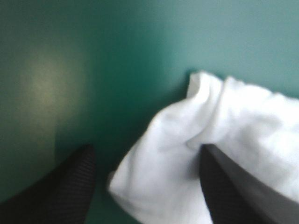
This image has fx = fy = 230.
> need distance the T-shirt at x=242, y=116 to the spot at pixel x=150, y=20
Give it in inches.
2.6 in
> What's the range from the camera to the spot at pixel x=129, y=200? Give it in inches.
4.5 in
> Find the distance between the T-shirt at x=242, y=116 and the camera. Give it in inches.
4.6 in
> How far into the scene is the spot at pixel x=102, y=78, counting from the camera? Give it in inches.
4.5 in
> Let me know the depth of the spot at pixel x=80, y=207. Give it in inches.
3.8 in
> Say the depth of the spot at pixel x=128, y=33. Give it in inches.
4.3 in
